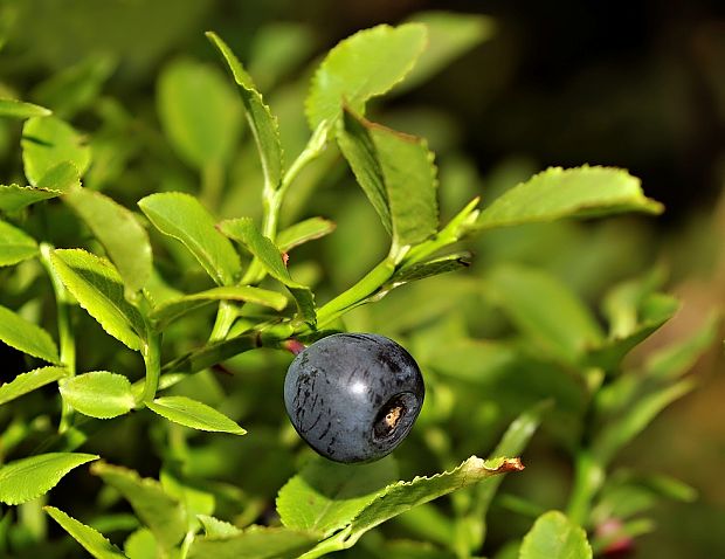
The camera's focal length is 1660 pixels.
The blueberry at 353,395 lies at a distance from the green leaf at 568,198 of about 2 centimetres.
